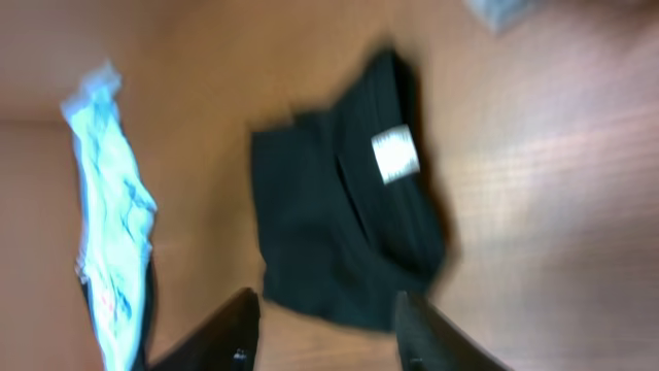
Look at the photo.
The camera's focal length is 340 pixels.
Report the distance the black cloth at pixel (351, 241) lies ahead of the fingertips along the gripper's heading.
Answer: 18.9 cm more.
Is the gripper lined up with the black cloth at pixel (351, 241) to within 5 cm? True or false?
Answer: False.
